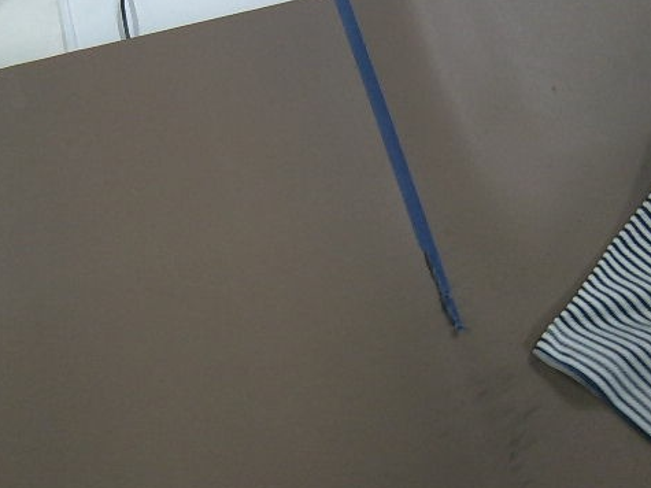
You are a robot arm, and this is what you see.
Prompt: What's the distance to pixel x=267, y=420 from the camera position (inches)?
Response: Looks like 14.8 in.

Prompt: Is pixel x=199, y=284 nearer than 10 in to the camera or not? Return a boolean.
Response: False

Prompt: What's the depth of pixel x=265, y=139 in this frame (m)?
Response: Estimated at 0.424 m.

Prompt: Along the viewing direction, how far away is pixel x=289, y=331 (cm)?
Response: The camera is 39.0 cm from pixel x=289, y=331.

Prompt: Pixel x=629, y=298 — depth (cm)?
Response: 40.4 cm or so.

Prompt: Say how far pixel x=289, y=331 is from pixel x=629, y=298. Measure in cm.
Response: Close to 21.2 cm.

